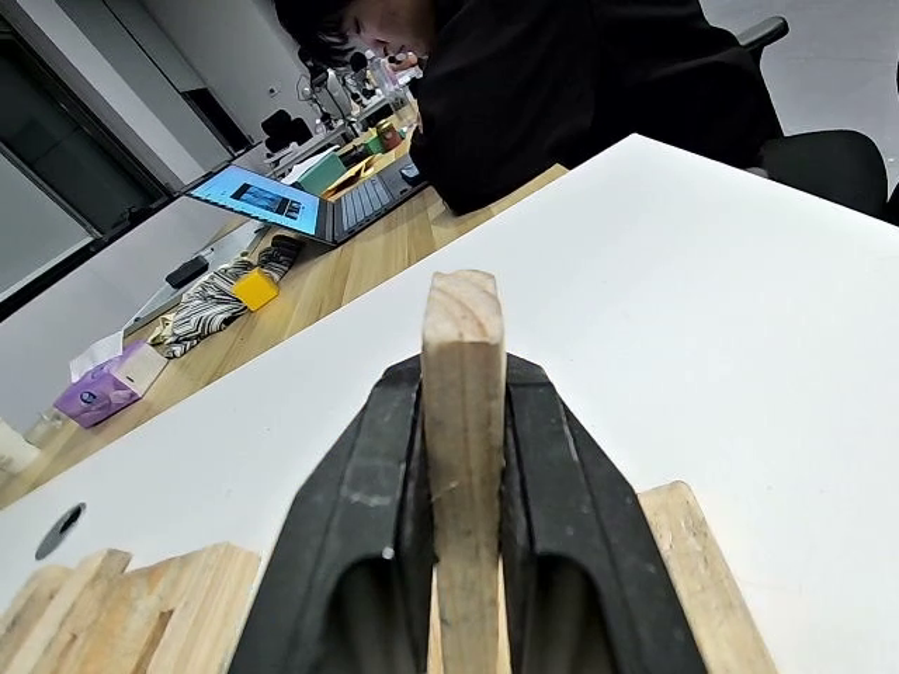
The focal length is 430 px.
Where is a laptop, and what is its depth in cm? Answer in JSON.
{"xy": [235, 188], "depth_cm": 84.0}
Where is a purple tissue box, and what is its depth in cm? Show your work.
Location: (117, 382)
Endpoints: (99, 365), (125, 406)
Span in the image = √((125 − 99)² + (406 − 365)²) = 49 px
True span ≈ 7.1 cm
Distance from the camera = focal length × true span / span in the image = 430 × 7.1 / 49 = 62.3 cm
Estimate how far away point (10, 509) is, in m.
0.544
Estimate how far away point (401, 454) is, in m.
0.063
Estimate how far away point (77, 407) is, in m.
0.664
